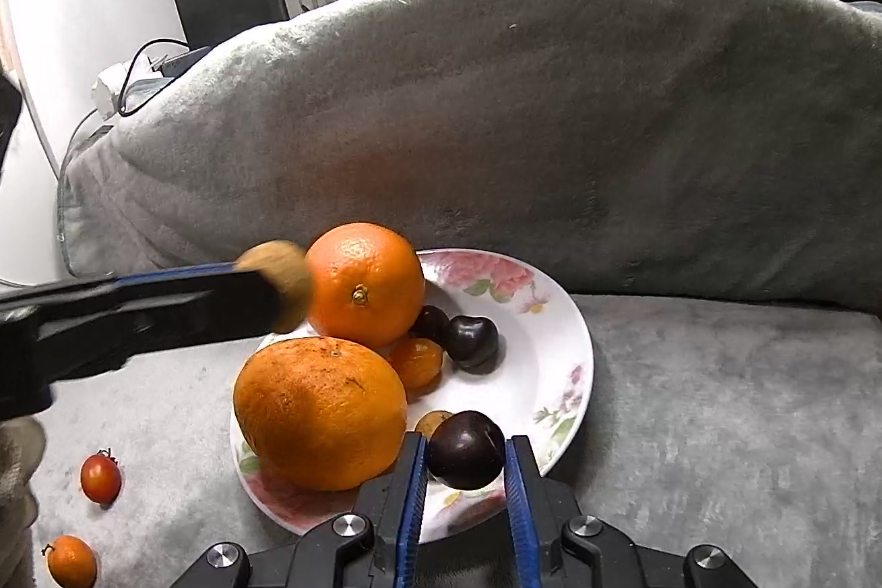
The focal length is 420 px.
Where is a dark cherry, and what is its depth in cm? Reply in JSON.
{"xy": [465, 448], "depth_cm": 11.2}
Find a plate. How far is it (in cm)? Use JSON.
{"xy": [564, 346], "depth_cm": 18.3}
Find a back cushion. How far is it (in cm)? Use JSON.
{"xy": [525, 117], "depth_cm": 18.1}
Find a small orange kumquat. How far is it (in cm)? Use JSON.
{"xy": [417, 361], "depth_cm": 20.2}
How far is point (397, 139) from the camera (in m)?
0.201
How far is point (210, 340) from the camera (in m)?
0.093
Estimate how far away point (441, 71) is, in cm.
17.3
